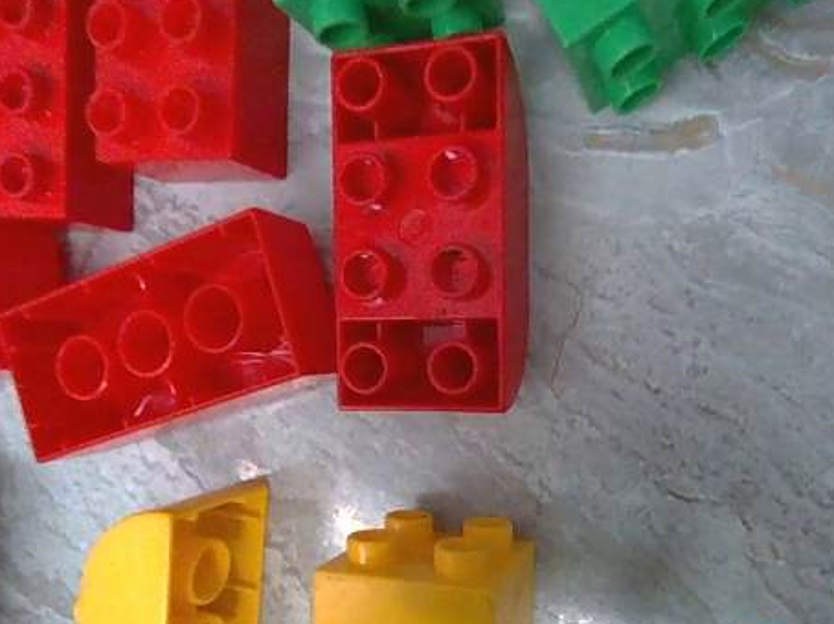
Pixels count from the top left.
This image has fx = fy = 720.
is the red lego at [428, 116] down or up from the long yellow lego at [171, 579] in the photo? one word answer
up

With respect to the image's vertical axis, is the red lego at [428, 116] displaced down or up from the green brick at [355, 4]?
down

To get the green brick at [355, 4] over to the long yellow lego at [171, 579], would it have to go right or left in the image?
left

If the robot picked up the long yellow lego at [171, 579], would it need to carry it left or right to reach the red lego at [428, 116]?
right

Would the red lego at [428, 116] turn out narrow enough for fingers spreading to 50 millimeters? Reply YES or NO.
YES

